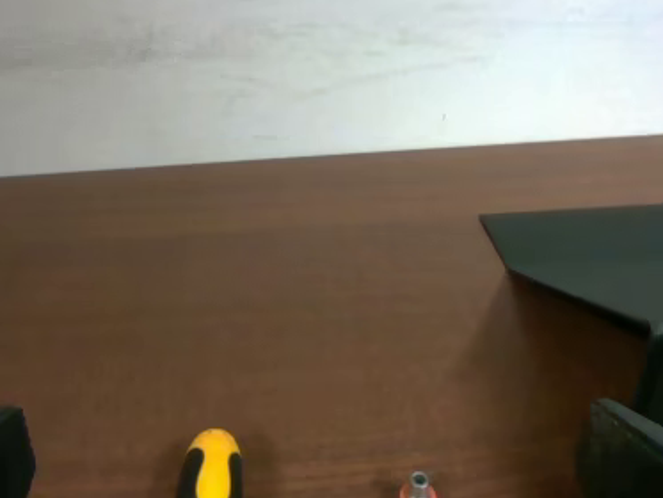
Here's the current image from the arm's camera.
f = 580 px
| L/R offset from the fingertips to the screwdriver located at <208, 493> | Left by 1.6 in |
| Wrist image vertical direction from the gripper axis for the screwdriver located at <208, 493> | Down |
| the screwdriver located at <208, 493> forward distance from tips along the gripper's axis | 3.9 in |
